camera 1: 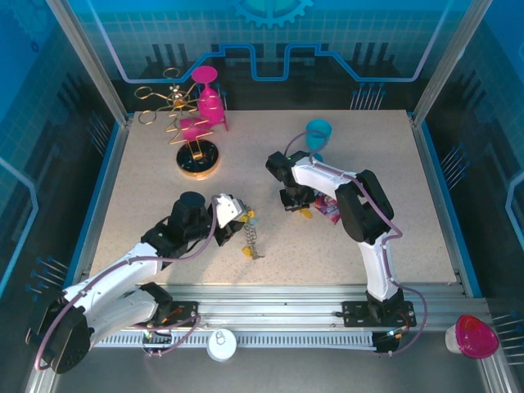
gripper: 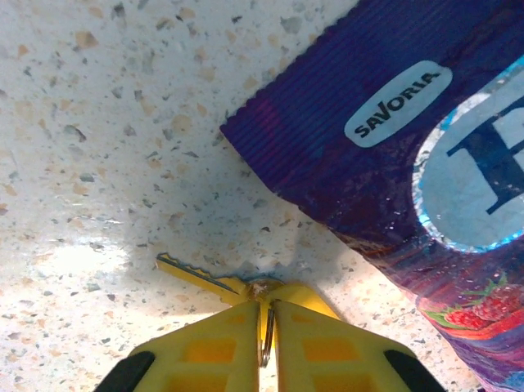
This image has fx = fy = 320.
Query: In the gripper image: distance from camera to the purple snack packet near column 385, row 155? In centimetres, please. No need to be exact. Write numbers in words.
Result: seven centimetres
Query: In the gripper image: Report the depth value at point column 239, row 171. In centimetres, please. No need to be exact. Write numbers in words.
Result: eight centimetres
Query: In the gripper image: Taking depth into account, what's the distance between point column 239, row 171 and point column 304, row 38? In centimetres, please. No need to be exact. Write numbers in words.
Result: three centimetres
